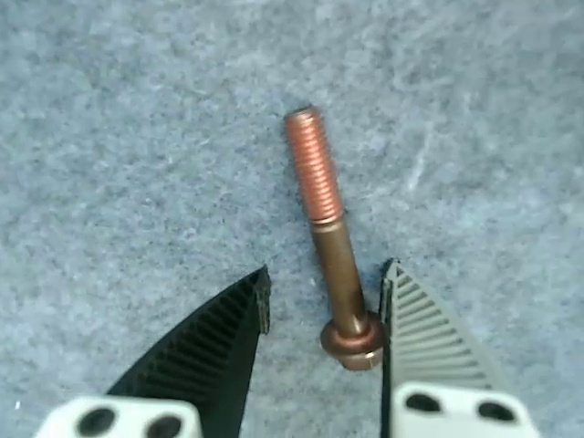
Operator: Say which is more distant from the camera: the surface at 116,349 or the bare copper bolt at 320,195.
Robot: The surface at 116,349
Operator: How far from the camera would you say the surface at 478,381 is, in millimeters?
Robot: 81 millimeters
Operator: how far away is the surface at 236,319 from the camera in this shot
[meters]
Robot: 0.107 meters
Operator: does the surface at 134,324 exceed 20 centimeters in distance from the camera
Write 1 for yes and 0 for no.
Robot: 0
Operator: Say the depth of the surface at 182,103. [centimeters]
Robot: 10.2 centimeters
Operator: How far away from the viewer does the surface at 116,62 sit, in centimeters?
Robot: 9.8 centimeters
